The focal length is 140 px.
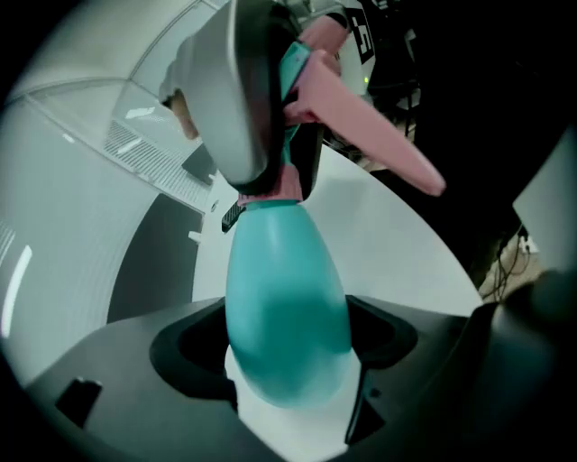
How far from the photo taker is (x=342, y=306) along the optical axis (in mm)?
74

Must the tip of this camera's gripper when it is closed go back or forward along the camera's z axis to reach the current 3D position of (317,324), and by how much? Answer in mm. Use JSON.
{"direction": "back", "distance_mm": 48}

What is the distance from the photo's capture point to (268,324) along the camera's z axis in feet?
0.209

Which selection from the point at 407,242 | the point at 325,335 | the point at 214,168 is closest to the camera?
the point at 325,335

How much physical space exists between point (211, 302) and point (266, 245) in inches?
2.17

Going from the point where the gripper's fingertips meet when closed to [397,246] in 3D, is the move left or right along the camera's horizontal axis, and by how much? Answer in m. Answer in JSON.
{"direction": "right", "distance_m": 0.107}

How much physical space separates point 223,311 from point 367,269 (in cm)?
14.2

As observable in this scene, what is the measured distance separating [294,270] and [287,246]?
0.013m

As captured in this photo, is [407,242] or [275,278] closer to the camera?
[275,278]

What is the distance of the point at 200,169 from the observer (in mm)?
731

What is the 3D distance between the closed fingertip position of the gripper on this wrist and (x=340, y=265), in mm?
71

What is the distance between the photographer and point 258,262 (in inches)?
2.88

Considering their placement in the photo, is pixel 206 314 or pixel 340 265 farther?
pixel 340 265

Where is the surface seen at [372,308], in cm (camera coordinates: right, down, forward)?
(5.0, 4.6, 6.7)

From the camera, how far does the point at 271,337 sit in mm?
61

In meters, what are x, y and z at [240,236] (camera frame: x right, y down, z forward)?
(-0.031, 0.004, 0.083)

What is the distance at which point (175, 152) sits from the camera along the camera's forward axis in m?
0.613

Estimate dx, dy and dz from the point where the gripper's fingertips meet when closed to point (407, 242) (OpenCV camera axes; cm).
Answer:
(11.6, -4.1, 0.6)

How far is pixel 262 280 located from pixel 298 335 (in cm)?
3.5

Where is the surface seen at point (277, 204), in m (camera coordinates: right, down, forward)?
(-0.007, -0.016, 0.081)

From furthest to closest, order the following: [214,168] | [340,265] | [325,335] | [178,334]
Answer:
1. [214,168]
2. [340,265]
3. [325,335]
4. [178,334]

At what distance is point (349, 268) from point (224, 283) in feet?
0.990

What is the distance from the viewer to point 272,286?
69mm

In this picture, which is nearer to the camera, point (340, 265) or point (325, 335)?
point (325, 335)

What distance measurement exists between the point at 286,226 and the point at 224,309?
0.070 meters

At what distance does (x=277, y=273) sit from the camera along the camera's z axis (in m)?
0.070

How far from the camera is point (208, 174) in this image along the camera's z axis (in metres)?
0.771
